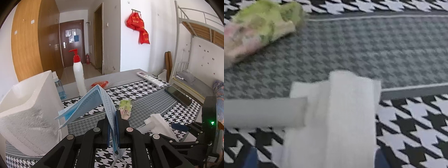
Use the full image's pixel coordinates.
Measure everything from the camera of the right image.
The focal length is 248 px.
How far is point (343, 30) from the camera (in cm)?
23.6
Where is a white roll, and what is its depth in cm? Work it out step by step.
Position in the image: (239, 113)
Endpoints: (236, 99), (237, 128)
Span in the image = √((237 − 236)² + (128 − 99)²) = 29 px
True span ≈ 2.0 cm
Depth = focal length × true span / span in the image = 248 × 2.0 / 29 = 17.1 cm
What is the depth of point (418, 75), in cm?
18.8
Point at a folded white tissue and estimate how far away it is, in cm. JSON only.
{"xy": [336, 159], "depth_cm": 13.6}
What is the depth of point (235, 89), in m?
0.192
